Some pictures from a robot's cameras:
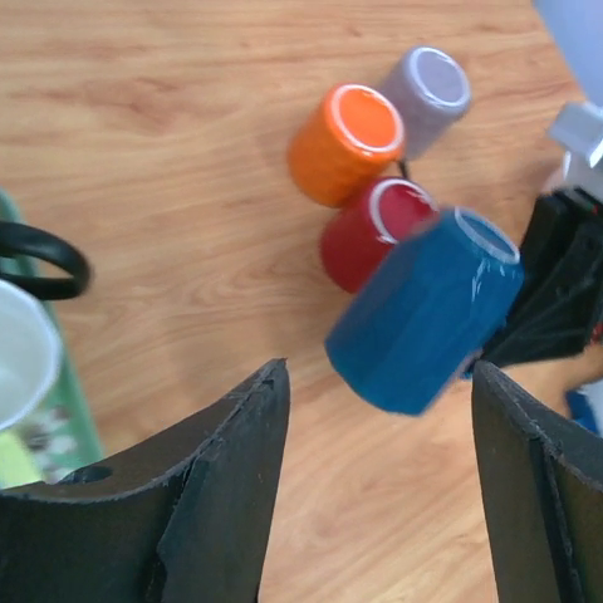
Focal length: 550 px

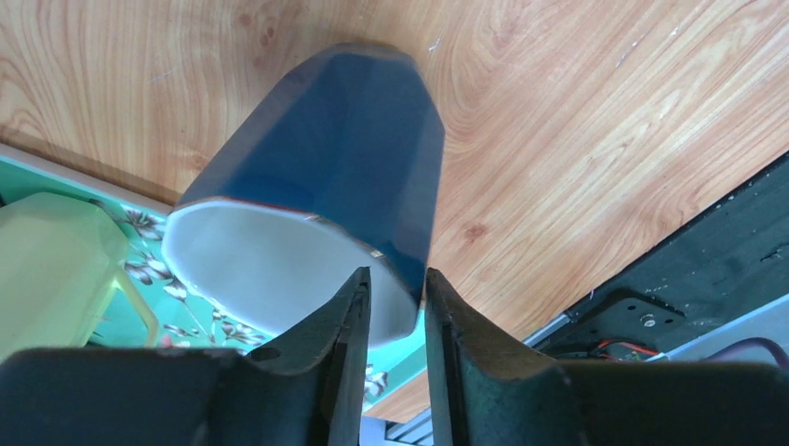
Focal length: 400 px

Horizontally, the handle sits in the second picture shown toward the left.
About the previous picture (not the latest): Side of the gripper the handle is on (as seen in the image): left
